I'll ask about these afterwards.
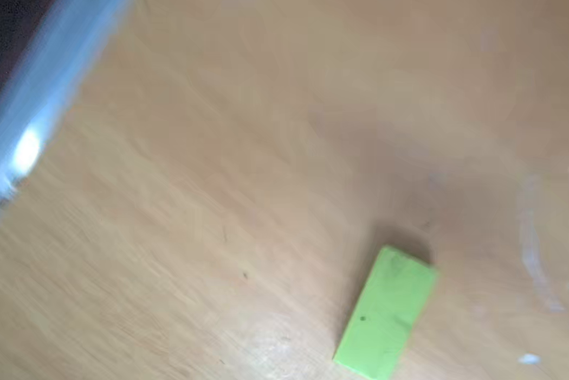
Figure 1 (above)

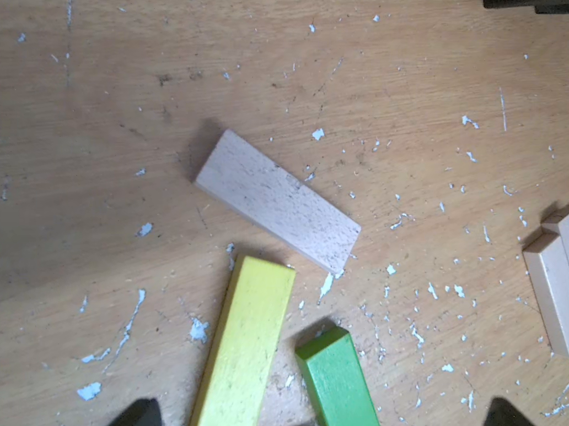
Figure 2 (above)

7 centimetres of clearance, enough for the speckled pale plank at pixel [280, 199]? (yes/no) Yes.
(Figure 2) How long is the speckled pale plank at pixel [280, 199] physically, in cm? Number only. 8.9
